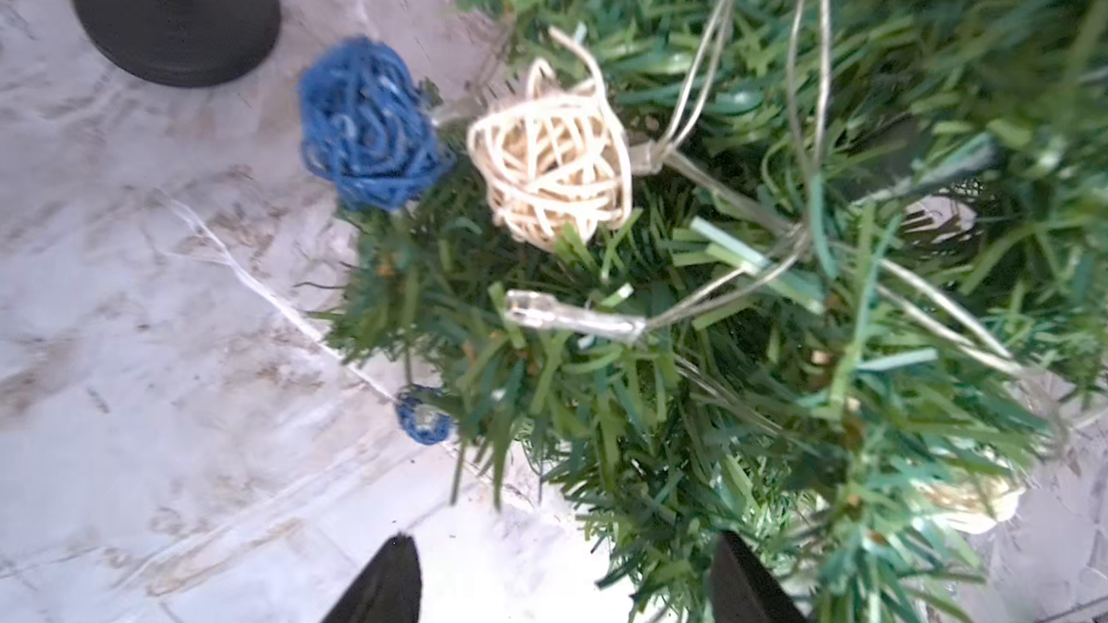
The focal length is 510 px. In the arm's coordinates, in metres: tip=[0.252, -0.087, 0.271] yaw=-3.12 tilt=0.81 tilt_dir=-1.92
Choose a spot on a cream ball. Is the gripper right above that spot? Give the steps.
Cream ball: at (550, 164)
Where the gripper would land: (423, 463)
Error right in the picture ~ -0.011 m (measured parallel to the ground, though from here the point appears right of the landing spot)
Error up in the picture ~ 0.065 m
Picture right, in the arm's axes = (cos(yaw), sin(yaw)) = (cos(-3.12), sin(-3.12)) = (-1.000, -0.022)
Picture up, in the arm's axes = (-sin(yaw), cos(yaw)) = (0.022, -1.000)
Move = error right * picture right + error up * picture up = -0.011 * (-1.000, -0.022) + 0.065 * (0.022, -1.000) = (0.012, -0.065) m
Goal = tip + move = (0.252, -0.087) + (0.012, -0.065) = (0.264, -0.152) m
Distance to move = sqrt(0.012**2 + (-0.065)**2) = 0.066 m
Lined up (within 0.02 m)? 0.066 >= 0.02, so no
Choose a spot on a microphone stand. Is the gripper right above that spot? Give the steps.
Microphone stand: at (175, 6)
Where the gripper would land: (423, 463)
Error right in the picture ~ -0.174 m
Error up in the picture ~ 0.263 m
Picture right, in the arm's axes = (cos(yaw), sin(yaw)) = (cos(-3.12), sin(-3.12)) = (-1.000, -0.022)
Picture up, in the arm's axes = (-sin(yaw), cos(yaw)) = (0.022, -1.000)
Move = error right * picture right + error up * picture up = -0.174 * (-1.000, -0.022) + 0.263 * (0.022, -1.000) = (0.180, -0.259) m
Goal = tip + move = (0.252, -0.087) + (0.180, -0.259) = (0.432, -0.346) m
Distance to move = sqrt(0.180**2 + (-0.259)**2) = 0.315 m
Lined up (within 0.02 m)? 0.315 >= 0.02, so no
